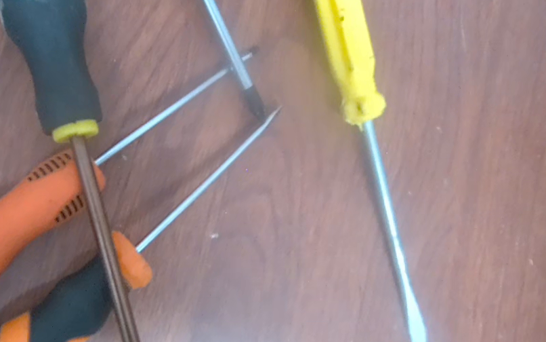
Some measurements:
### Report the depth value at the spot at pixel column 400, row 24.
19.8 centimeters

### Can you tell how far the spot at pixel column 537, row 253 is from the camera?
22.4 centimeters

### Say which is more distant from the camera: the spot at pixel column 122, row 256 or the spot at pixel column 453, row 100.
The spot at pixel column 453, row 100

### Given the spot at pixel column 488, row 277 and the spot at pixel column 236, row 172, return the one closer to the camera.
The spot at pixel column 236, row 172

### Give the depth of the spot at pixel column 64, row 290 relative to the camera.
12.9 centimeters

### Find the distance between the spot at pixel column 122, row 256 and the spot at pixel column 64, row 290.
1.9 centimeters

